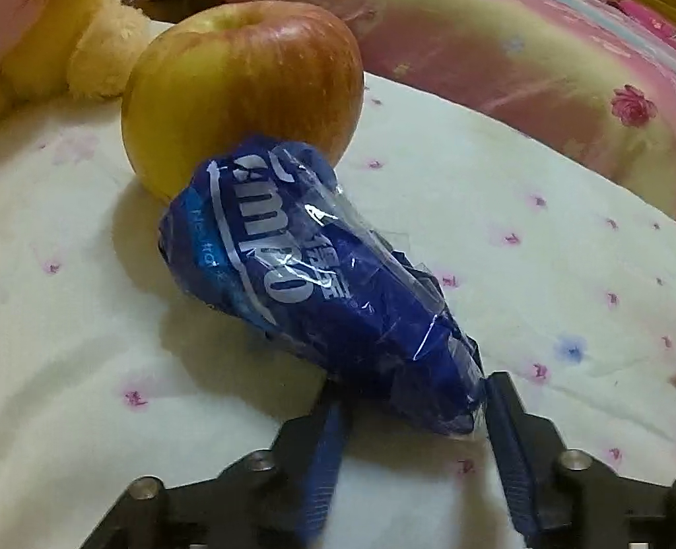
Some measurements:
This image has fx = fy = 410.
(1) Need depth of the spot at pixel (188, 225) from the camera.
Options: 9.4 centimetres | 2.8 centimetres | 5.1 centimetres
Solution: 9.4 centimetres
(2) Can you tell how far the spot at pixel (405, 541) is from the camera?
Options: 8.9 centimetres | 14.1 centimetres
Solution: 8.9 centimetres
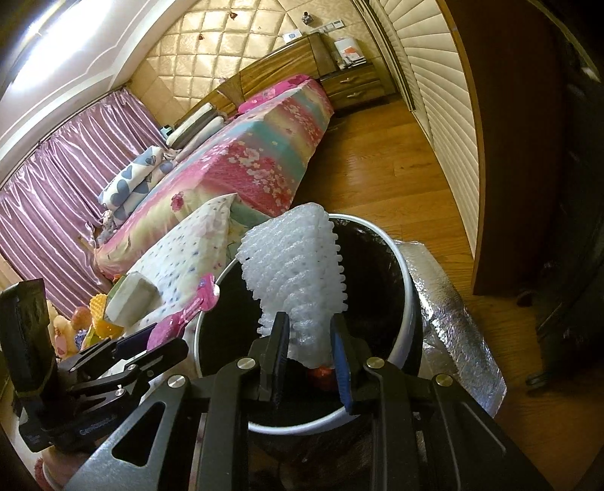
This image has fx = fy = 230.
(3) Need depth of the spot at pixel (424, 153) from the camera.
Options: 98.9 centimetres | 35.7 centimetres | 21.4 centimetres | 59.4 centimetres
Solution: 98.9 centimetres
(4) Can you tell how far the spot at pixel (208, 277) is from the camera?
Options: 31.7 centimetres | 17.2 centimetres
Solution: 17.2 centimetres
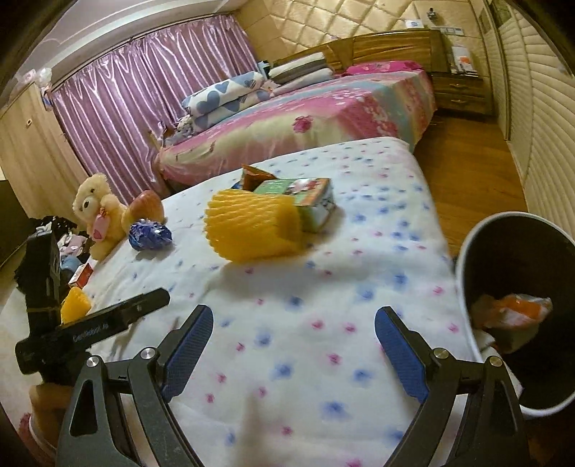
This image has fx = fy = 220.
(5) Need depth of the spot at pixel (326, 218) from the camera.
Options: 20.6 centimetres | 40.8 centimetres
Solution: 20.6 centimetres
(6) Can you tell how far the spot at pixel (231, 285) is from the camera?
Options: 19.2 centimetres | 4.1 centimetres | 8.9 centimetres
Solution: 19.2 centimetres
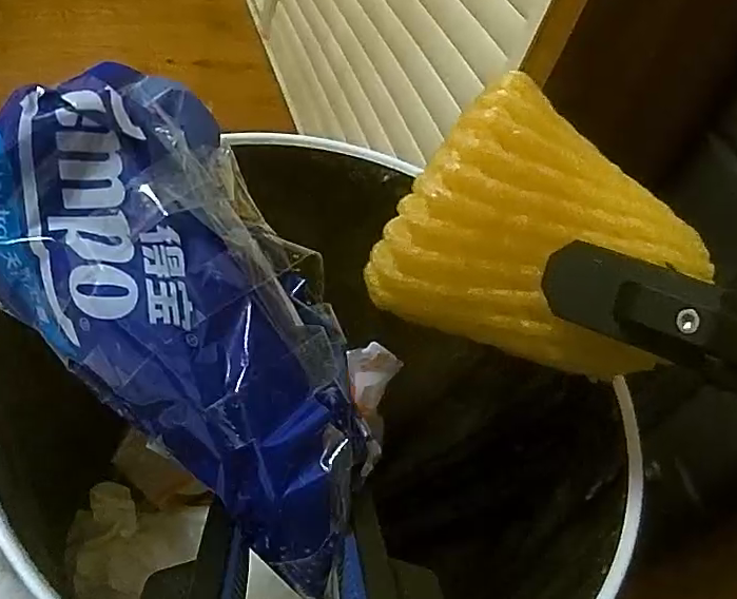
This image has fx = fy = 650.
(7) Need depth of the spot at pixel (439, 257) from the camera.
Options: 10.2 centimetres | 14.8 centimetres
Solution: 14.8 centimetres
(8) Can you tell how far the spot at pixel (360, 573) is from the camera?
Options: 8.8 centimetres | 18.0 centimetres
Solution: 8.8 centimetres
